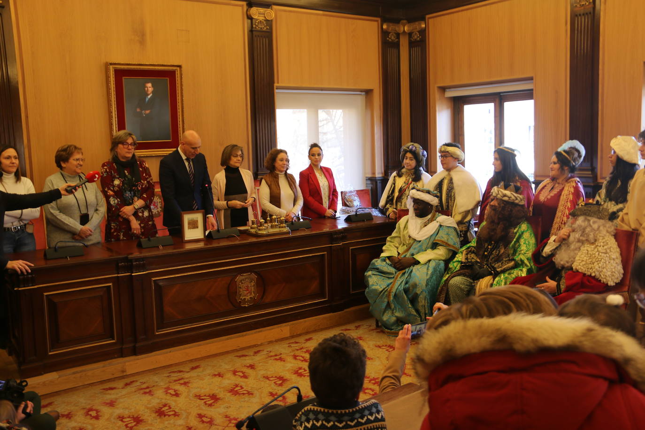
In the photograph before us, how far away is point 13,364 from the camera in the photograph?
4191 millimetres

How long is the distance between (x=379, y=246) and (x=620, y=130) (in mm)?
2926

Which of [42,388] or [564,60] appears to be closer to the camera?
[42,388]

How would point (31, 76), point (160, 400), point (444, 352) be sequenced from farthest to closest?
point (31, 76), point (160, 400), point (444, 352)

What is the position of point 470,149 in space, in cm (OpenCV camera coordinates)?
(205, -92, 821)

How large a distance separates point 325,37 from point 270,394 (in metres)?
5.14

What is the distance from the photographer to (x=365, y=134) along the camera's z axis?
8.30 meters

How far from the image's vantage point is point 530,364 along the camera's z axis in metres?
1.24

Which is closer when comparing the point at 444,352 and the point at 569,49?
the point at 444,352

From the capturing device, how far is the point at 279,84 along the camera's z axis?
24.1 feet

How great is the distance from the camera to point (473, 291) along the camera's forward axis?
4.65 meters

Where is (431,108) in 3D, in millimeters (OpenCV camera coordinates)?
(1483, -1457, 8055)

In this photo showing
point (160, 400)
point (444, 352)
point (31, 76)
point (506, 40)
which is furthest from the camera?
point (506, 40)

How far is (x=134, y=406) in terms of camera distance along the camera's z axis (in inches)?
148

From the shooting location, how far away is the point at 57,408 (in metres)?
3.76

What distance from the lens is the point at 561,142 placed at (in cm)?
680

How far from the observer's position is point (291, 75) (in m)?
7.43

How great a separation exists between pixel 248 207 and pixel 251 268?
51.6 inches

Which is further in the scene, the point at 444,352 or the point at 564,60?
the point at 564,60

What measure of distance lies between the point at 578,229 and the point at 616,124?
2738mm

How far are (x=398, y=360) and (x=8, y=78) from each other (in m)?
5.25

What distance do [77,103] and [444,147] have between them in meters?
3.82

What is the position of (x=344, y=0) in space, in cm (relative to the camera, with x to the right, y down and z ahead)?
(29, -282, 775)
